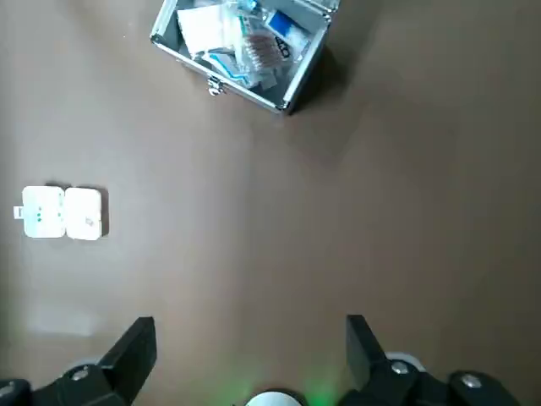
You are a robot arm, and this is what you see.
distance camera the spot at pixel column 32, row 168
0.703 meters
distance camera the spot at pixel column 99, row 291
0.733 meters
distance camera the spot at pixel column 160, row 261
0.708 meters
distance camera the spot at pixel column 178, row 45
0.601 meters
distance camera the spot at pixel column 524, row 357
0.666 meters
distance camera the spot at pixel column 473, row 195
0.626 meters
